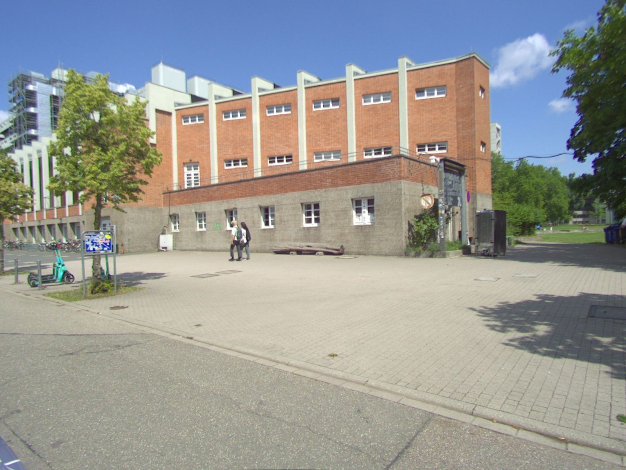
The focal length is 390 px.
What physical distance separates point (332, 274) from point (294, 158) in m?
15.4

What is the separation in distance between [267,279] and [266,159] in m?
16.5

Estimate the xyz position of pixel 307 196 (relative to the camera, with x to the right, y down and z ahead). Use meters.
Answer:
(-0.28, -1.88, 19.33)

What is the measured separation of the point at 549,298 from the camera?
24.1 ft

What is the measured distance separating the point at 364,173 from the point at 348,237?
112 inches

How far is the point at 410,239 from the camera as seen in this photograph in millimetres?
16937

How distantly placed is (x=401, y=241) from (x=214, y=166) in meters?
15.9

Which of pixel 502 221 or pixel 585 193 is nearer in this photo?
pixel 502 221

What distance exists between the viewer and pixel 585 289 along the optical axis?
798cm

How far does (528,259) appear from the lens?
14992 mm

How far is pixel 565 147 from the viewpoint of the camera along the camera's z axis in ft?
97.6

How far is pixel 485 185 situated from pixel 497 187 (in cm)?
844

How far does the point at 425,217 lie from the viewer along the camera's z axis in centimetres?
1640

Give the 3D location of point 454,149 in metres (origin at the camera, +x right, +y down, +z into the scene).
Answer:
(8.54, -5.05, 24.23)

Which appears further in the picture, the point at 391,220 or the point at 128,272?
the point at 391,220

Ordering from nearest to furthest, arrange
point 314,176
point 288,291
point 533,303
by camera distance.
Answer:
point 533,303 < point 288,291 < point 314,176

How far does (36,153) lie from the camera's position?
134 feet

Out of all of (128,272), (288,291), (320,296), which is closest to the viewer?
(320,296)

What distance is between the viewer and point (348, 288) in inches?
367

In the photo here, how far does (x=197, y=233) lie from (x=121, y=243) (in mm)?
5072

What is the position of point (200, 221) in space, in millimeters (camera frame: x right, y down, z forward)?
(-7409, -864, 25163)

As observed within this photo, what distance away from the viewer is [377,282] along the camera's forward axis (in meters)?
10.1

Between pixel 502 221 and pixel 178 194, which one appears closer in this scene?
pixel 502 221
